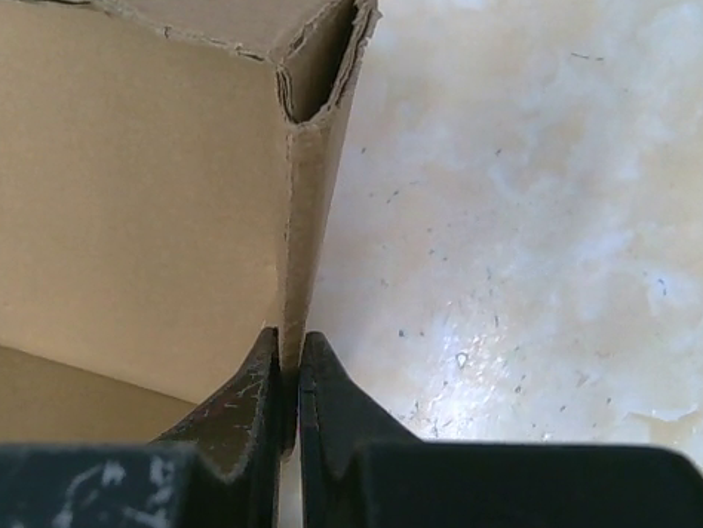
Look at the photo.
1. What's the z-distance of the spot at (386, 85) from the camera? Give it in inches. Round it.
9 inches
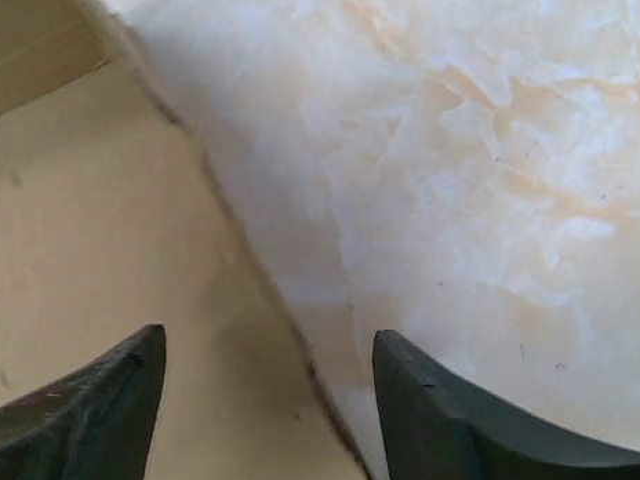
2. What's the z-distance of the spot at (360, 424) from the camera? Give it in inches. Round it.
7 inches
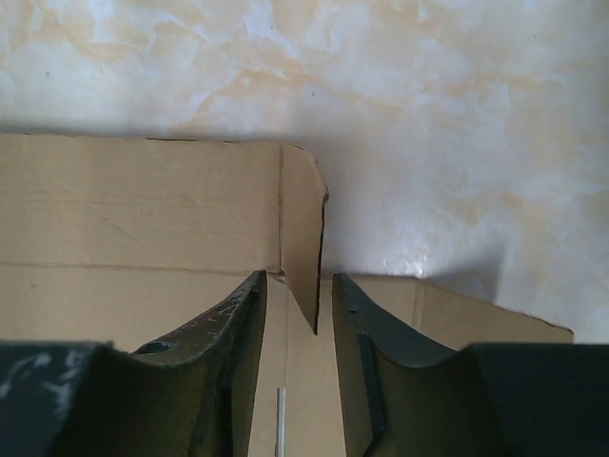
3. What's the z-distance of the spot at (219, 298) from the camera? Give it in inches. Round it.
7 inches
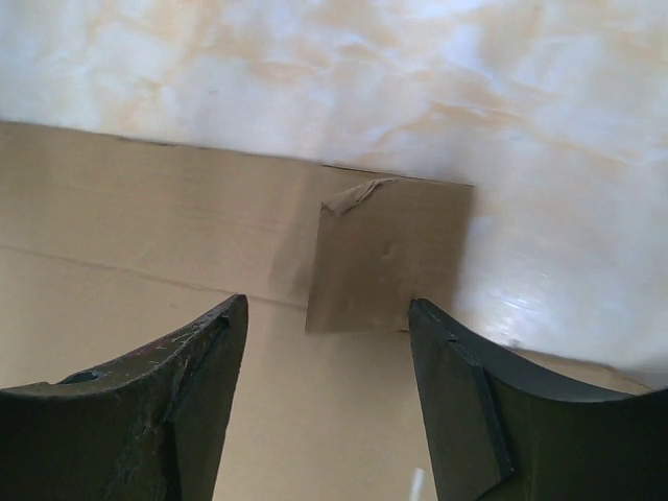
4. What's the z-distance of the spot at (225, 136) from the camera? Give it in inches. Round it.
7 inches
